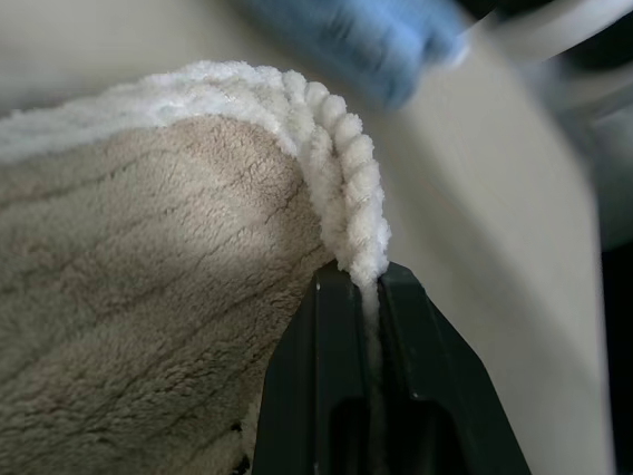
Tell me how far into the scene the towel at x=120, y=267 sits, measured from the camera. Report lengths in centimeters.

8.4

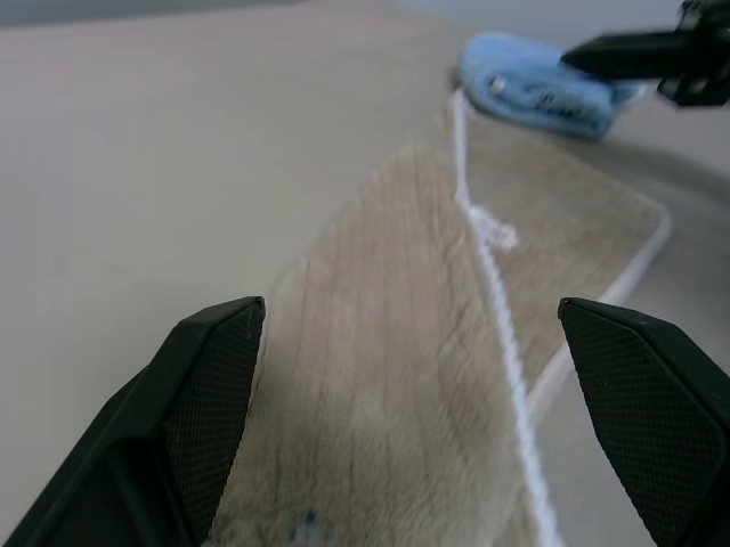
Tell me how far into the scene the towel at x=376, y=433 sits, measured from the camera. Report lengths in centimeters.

15.6

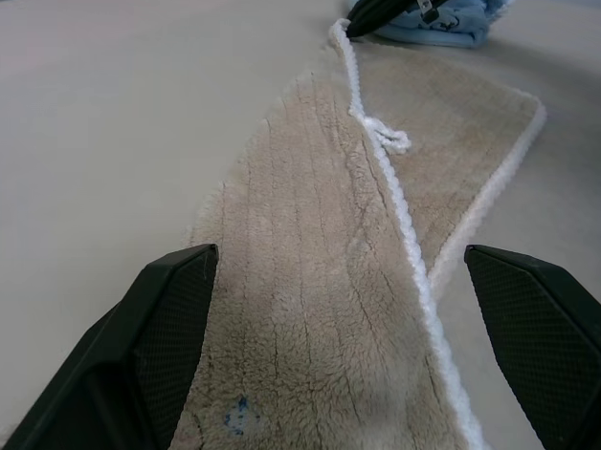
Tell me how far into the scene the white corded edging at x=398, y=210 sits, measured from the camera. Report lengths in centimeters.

18.9

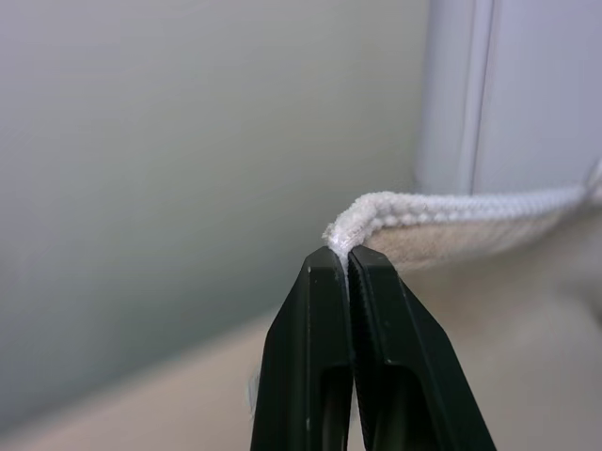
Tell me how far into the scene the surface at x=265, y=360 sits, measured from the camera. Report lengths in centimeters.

6.5

